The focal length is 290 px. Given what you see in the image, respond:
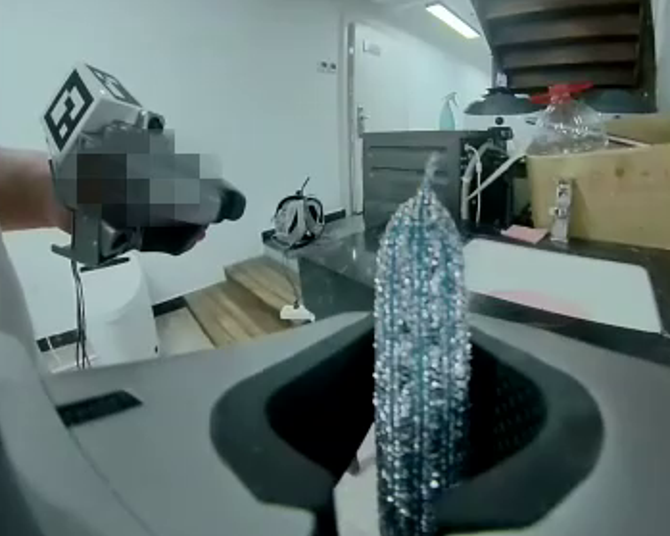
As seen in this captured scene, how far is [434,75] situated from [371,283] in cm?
383.8

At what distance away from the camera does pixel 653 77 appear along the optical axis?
1.013 m

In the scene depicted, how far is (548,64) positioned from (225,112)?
261.2 centimetres

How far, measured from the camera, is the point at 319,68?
7.372 ft

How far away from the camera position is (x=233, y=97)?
6.330 ft

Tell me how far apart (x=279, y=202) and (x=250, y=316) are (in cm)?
88.6

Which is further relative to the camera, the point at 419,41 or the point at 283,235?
the point at 419,41

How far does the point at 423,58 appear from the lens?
2927mm

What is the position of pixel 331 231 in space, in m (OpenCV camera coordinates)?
(-0.039, -0.314, 2.602)

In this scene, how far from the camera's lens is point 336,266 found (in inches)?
25.07

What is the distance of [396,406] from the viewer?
8.3cm

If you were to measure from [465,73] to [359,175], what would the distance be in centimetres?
279.8

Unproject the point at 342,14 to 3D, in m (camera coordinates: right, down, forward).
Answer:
(-0.074, -2.365, 2.123)

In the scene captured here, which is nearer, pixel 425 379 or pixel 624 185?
pixel 425 379

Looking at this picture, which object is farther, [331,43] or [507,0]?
[331,43]

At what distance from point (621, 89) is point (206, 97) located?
10.707 feet

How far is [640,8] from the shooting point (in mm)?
647

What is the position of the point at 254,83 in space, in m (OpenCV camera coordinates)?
(-0.698, -1.350, 1.979)

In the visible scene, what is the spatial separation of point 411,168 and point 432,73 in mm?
3108

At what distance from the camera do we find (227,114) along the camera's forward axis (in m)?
1.958

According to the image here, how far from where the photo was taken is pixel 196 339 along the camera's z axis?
187.9 centimetres

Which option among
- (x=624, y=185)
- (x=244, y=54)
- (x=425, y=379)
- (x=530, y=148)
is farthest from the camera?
(x=244, y=54)

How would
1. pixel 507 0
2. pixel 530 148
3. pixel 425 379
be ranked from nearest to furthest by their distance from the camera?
pixel 425 379 → pixel 530 148 → pixel 507 0
